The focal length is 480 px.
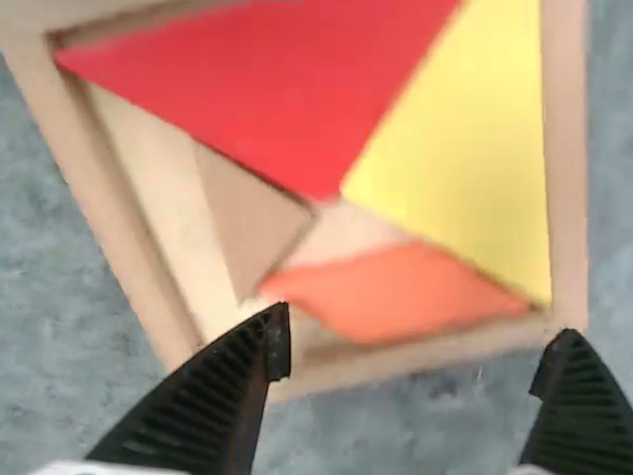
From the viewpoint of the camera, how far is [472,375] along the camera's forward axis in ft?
0.518

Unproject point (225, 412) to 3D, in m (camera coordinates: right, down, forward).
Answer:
(-0.017, 0.033, 0.091)

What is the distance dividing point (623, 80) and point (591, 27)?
0.016 m

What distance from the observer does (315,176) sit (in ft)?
0.392

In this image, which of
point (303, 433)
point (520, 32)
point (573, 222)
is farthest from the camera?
point (303, 433)

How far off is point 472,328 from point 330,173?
63mm

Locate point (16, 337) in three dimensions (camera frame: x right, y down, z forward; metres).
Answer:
(-0.090, 0.030, 0.148)

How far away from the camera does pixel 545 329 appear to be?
0.140 metres

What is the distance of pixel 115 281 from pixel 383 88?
9.1 centimetres

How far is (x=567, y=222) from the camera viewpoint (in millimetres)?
126

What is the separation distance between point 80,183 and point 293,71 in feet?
0.195

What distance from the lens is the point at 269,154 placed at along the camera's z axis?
11.7 cm

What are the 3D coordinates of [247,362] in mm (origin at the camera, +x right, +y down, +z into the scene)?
(-15, 27, 105)

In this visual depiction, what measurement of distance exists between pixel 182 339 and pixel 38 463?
81 millimetres

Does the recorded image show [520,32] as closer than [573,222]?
Yes

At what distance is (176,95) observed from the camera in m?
0.111

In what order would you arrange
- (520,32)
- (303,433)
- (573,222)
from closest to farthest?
(520,32), (573,222), (303,433)

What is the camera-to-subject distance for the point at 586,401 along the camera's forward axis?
9.2 cm

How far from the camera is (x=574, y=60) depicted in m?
0.108

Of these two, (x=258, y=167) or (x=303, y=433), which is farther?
(x=303, y=433)

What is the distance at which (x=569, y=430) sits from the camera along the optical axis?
8.5 centimetres

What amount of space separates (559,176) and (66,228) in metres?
0.129
